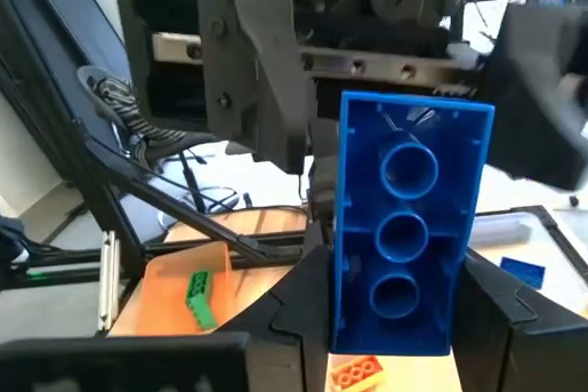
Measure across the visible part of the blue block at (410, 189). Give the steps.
Physical size ≈ 6.3 cm
Edge pixels: (398, 355), (418, 96)
Size in pixels = √((418 − 398)² + (355 − 96)²) = 260 px
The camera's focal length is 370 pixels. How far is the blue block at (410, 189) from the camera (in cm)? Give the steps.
Depth = focal length × physical size / size in pixels = 370 × 6.3 / 260 = 9.0 cm
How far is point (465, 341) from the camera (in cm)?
7.3
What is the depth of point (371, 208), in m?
0.090
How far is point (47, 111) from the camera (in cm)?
48.1
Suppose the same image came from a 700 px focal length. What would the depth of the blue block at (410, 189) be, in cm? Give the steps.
Depth = focal length × physical size / size in pixels = 700 × 6.3 / 260 = 17.0 cm
